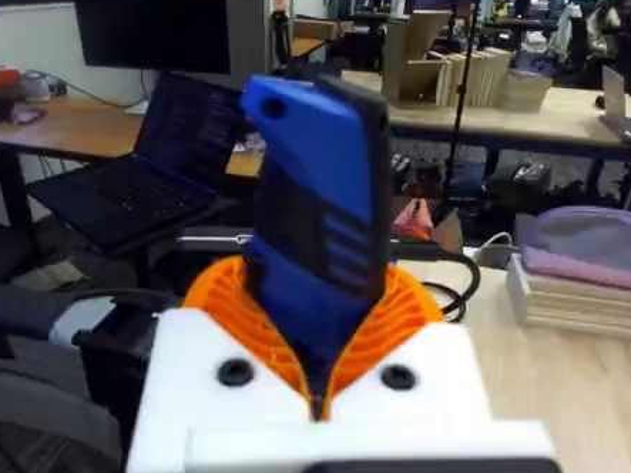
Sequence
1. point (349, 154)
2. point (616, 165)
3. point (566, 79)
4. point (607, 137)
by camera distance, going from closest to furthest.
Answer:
point (349, 154)
point (607, 137)
point (616, 165)
point (566, 79)

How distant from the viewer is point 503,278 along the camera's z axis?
0.855 m

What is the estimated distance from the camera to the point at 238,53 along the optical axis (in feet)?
8.009

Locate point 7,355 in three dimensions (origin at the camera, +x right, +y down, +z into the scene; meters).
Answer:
(-0.220, 0.085, 0.368)

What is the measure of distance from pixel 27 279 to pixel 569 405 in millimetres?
1867

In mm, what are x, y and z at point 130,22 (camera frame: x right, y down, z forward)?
(-605, -702, 1679)

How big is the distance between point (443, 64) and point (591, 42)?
3.960 metres

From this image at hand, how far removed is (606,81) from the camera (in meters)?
2.010

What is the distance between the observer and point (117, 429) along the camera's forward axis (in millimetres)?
372

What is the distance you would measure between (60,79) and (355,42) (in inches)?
101.90

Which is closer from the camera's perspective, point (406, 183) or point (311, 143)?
point (311, 143)

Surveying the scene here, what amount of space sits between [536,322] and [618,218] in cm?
18.1

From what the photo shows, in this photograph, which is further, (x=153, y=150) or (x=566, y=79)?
(x=566, y=79)

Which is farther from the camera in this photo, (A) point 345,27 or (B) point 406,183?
(A) point 345,27

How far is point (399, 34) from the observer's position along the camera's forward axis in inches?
82.39

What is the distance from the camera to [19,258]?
1.414 meters

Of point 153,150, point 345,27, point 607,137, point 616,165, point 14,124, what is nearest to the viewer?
point 153,150

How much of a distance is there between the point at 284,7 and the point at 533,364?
261.8cm

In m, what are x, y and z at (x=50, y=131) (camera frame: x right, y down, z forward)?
(-0.763, -0.302, 1.481)

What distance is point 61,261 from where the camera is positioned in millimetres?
2056

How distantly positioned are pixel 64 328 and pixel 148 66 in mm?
1570

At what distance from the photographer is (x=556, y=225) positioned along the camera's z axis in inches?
28.67

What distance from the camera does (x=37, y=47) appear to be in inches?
72.99
